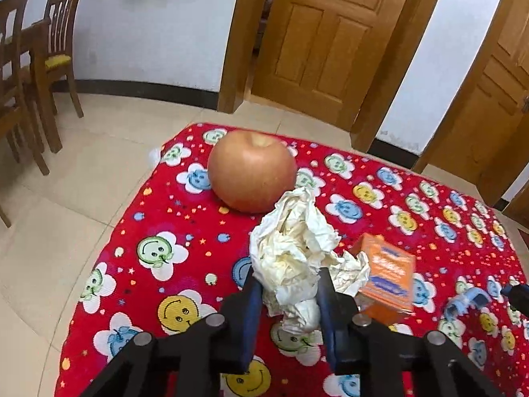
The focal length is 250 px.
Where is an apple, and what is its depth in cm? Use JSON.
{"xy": [252, 169], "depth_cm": 17.5}
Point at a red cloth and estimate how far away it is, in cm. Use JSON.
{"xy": [167, 202], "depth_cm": 18.8}
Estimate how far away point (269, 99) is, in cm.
163.5
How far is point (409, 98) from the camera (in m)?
1.182
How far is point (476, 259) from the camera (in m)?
0.247
